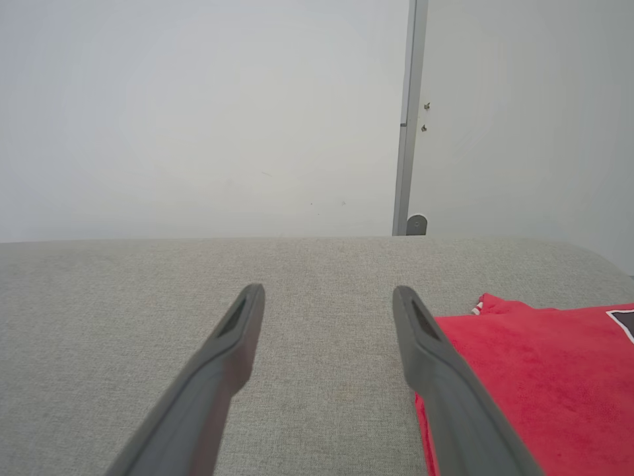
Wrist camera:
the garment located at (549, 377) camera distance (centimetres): 20.2
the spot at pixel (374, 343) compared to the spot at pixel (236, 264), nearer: spot at pixel (374, 343)
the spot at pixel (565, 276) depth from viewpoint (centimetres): 35.0
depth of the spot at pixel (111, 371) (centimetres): 26.3
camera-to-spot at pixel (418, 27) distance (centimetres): 49.0
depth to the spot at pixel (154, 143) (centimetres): 62.1
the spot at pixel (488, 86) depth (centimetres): 58.8
